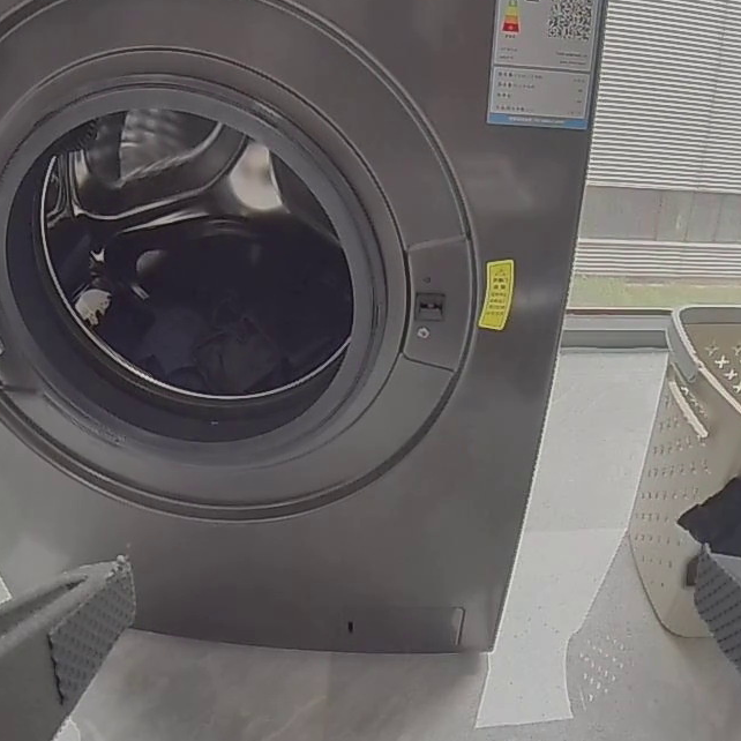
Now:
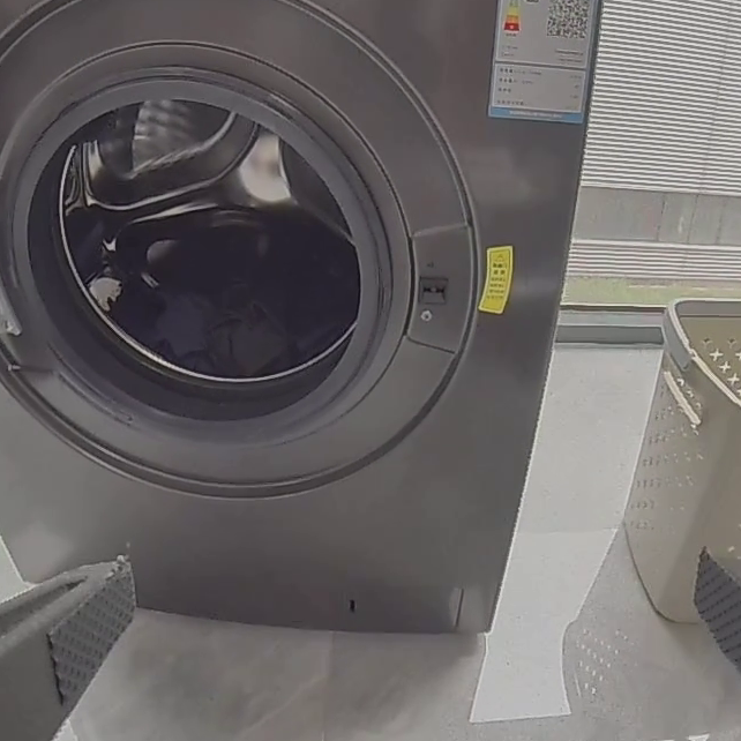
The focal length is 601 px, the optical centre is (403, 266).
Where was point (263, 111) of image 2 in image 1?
[248, 120]
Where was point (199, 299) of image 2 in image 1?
[188, 313]
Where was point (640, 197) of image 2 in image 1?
[638, 196]
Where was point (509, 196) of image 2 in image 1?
[510, 205]
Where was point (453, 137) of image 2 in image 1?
[448, 146]
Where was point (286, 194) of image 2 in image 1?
[278, 202]
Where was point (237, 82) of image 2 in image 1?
[220, 90]
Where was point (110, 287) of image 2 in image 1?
[98, 300]
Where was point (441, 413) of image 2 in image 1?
[440, 431]
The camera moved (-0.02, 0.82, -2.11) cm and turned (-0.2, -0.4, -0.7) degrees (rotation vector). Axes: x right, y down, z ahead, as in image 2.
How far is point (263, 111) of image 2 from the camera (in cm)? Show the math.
Match in image 1: (248, 120)
Lens distortion: small
With the camera's turn undone = (248, 120) rotated by (0.2, 0.4, 0.7) degrees = (254, 116)
Parallax in x = 254 - 263 = -9 px, too small to triangulate
Estimated depth: about 39.9 cm
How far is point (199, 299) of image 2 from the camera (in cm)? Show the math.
Match in image 1: (188, 313)
Lens distortion: too large to triangulate
Estimated depth: about 62.0 cm
